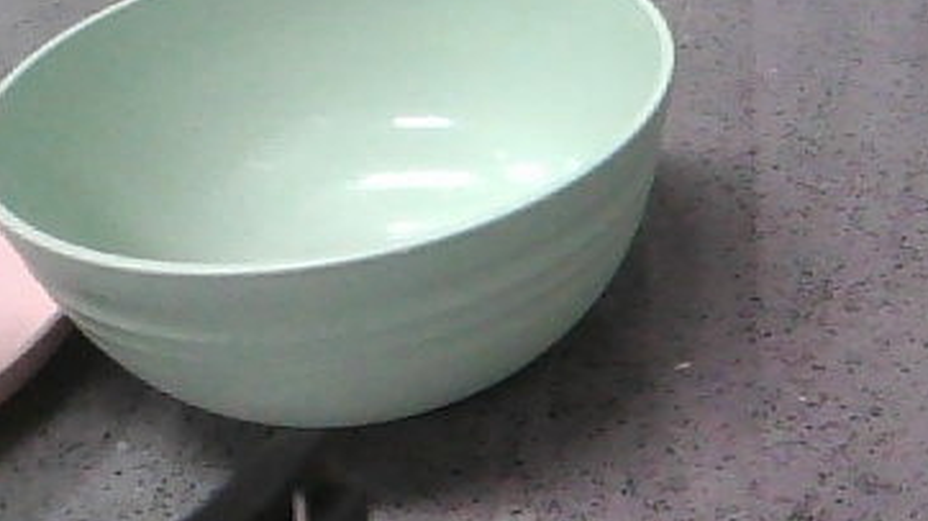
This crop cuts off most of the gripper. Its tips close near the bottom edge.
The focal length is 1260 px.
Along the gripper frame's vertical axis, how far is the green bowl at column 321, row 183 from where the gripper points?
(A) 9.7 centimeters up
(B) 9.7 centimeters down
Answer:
B
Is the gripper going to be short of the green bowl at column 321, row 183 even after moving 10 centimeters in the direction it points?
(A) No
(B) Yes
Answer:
B
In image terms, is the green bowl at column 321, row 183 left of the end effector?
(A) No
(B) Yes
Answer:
B
